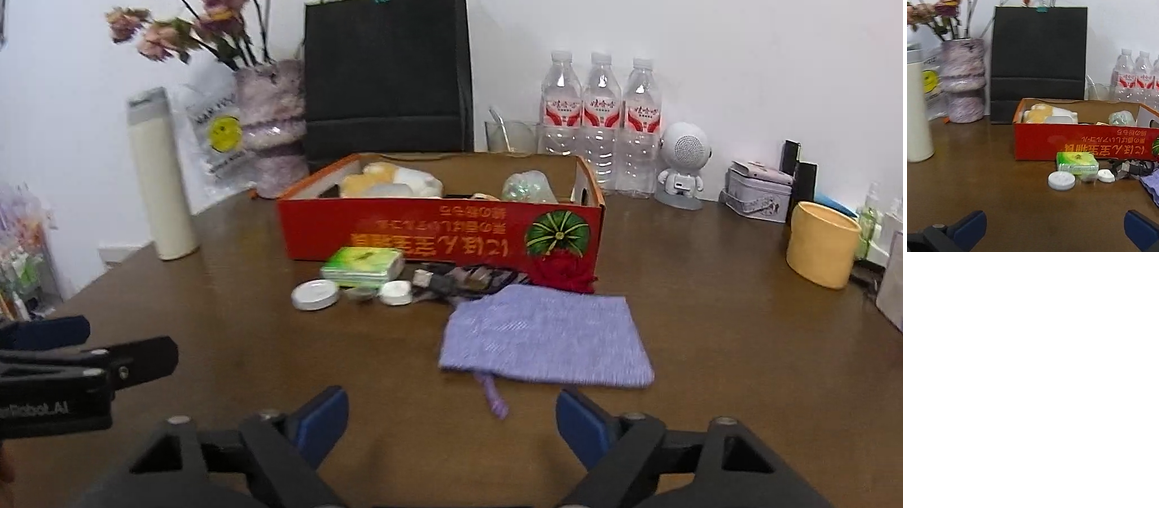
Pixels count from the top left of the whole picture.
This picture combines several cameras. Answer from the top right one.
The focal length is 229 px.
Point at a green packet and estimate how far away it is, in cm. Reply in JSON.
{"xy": [1077, 162], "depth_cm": 36.8}
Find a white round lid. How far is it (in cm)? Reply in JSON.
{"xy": [1061, 180], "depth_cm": 33.7}
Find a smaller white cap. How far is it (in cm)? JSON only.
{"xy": [1106, 176], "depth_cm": 35.6}
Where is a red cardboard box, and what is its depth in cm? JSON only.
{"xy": [1088, 142], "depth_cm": 40.0}
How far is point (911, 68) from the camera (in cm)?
32.0
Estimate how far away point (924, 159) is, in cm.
39.7
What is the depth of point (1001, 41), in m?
0.531
